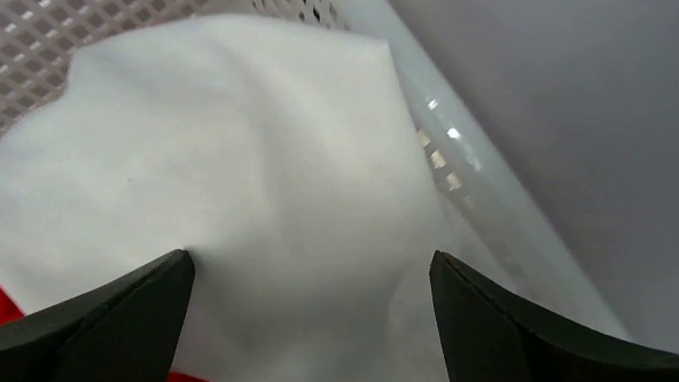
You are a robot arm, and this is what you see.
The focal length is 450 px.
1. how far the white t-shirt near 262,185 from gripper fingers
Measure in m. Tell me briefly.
The Euclidean distance from the gripper fingertips to the white t-shirt near 262,185 is 0.031 m.
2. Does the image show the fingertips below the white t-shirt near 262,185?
Yes.
